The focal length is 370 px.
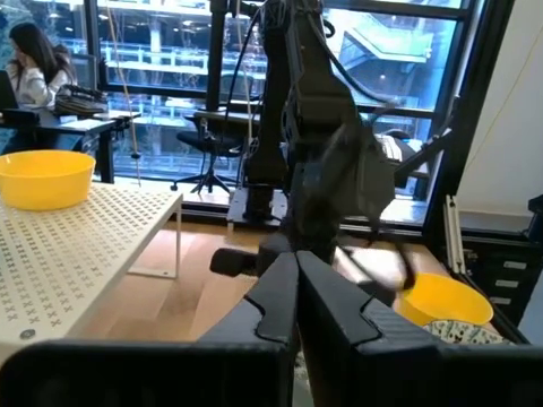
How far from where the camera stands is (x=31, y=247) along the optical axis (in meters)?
0.340

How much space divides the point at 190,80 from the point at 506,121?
2557mm

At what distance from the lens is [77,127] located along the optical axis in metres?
1.817

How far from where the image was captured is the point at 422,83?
3252 mm

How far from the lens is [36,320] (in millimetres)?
251

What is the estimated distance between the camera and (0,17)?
9.302 feet

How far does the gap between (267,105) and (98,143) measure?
6.136 ft

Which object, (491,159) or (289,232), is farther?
(491,159)

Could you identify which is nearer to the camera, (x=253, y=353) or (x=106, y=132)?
(x=253, y=353)

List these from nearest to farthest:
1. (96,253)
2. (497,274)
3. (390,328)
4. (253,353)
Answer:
(253,353)
(390,328)
(96,253)
(497,274)

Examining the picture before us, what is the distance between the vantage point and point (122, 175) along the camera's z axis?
2.799 m

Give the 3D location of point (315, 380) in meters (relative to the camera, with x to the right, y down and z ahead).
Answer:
(0.009, 0.038, 0.079)

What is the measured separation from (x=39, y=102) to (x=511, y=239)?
7.389 ft

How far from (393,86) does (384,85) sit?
3.22 inches

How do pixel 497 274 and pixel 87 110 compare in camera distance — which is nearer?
pixel 497 274

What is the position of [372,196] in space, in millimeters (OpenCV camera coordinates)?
(84, -6, 309)

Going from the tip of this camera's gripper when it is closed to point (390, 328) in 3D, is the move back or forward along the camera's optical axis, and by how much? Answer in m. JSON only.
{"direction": "back", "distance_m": 0.047}

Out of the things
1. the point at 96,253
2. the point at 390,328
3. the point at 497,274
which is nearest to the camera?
the point at 390,328

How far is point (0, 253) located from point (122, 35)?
10.355ft

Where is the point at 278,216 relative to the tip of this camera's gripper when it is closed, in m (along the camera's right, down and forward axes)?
(0.009, 0.007, 0.656)

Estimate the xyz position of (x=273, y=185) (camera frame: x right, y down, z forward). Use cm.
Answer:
(0.2, -3.4, 72.4)

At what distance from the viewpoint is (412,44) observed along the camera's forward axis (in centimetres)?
314.5

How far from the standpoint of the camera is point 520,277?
804 millimetres

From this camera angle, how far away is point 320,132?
1.275 feet

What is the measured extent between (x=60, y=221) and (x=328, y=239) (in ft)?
0.967

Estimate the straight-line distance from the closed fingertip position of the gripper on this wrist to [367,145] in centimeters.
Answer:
23.2

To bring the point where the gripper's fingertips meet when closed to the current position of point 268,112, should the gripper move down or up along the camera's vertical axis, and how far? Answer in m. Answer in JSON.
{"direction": "up", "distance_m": 0.179}
